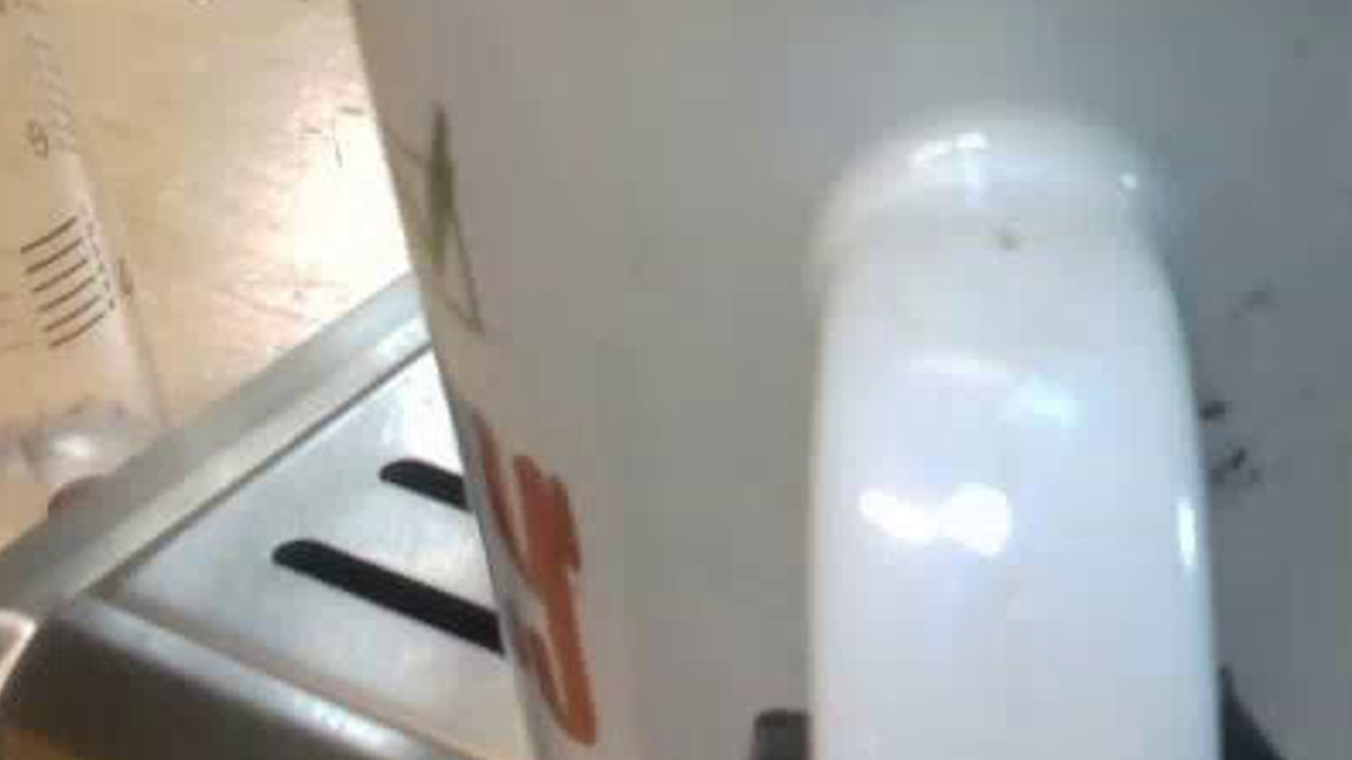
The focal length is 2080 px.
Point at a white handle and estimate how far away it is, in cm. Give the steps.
Pixel: (1014, 689)
Edges: (813, 648), (1210, 638)
Span in pixels = √((1210 - 813)² + (648 - 638)²) = 397 px
True span ≈ 1.6 cm
Distance = focal length × true span / span in pixels = 2080 × 1.6 / 397 = 8.4 cm
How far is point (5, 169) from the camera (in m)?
0.276
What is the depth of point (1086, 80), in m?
0.108
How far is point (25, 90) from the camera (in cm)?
27.7
